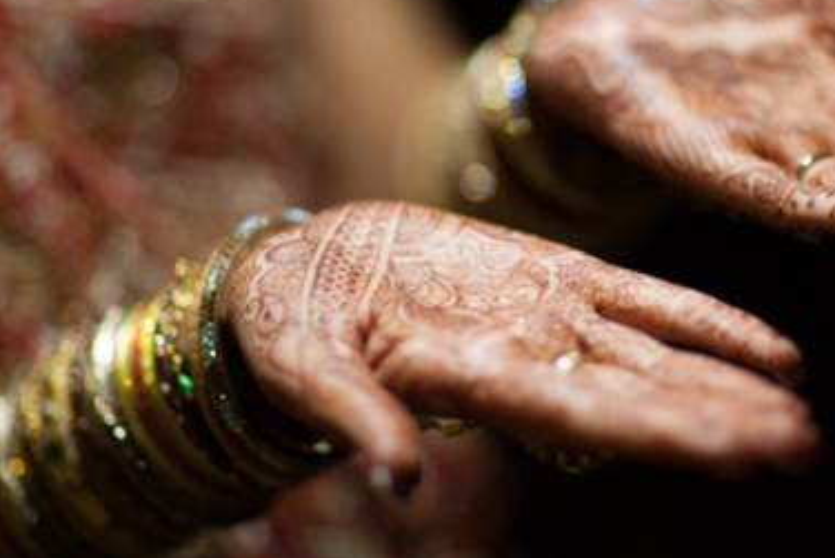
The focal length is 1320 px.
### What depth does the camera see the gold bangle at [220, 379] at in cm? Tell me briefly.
Around 34.2 cm.

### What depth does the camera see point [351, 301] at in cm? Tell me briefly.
Around 32.2 cm.

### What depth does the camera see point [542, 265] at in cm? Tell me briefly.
Around 34.0 cm.

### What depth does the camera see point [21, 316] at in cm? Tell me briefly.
Around 46.8 cm.

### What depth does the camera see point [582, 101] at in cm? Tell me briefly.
Around 43.7 cm.

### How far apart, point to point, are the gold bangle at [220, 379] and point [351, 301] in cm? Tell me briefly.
4.7 cm or so.

